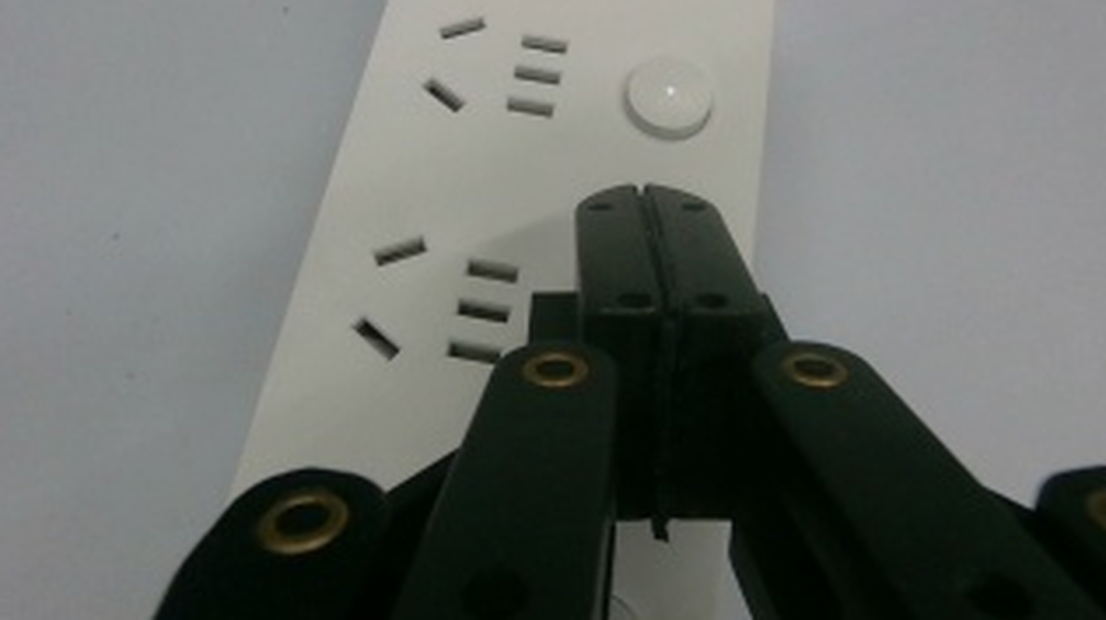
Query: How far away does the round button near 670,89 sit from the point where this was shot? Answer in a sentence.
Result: I'd estimate 128 mm.
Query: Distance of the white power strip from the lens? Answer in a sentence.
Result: It's 129 mm away.
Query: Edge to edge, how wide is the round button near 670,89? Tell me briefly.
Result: Around 14 mm across.
